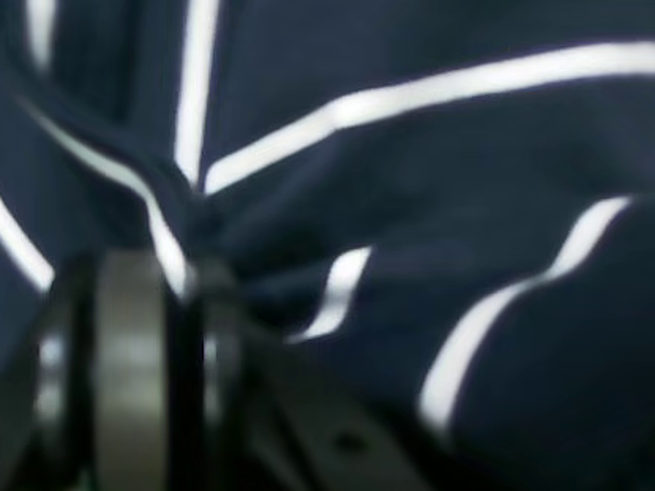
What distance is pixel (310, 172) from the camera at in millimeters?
around 127 mm
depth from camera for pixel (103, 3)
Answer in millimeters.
around 135 mm
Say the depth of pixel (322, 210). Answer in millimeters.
around 127 mm
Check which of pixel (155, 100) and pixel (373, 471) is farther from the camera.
pixel (155, 100)
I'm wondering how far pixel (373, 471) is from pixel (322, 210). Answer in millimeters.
around 54 mm
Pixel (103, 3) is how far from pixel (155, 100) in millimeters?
around 17 mm
